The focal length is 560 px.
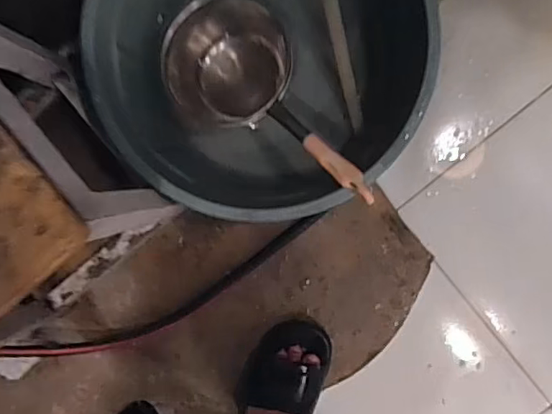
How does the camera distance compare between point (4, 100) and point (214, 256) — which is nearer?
point (4, 100)

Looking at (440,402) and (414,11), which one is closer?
(414,11)

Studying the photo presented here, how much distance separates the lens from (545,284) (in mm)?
882

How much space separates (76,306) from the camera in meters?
0.91

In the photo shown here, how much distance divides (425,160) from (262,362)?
40.8 centimetres

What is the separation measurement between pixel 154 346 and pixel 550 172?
69.0cm

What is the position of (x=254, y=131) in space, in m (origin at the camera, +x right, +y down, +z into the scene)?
(-0.033, -0.117, 0.876)

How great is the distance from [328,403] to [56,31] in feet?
2.31

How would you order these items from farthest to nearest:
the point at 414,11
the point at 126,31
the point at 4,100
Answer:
the point at 126,31 → the point at 414,11 → the point at 4,100

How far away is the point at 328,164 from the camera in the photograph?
68.7cm

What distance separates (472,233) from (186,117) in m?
0.48

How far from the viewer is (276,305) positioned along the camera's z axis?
2.921 feet

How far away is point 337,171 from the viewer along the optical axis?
683 millimetres

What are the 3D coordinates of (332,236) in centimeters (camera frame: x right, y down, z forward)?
(9.0, 4.7, 88.8)

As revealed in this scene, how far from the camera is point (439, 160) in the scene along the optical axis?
873mm

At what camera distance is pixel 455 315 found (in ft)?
2.90

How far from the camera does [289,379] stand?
0.86 meters

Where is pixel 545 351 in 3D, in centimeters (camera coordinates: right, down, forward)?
(43.0, 23.0, 88.2)

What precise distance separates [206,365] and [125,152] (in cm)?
40.1

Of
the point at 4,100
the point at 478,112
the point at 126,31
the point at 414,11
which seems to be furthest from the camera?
the point at 478,112

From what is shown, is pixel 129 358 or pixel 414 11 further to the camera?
pixel 129 358

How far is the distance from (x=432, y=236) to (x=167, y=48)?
0.49 metres

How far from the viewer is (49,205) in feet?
1.42
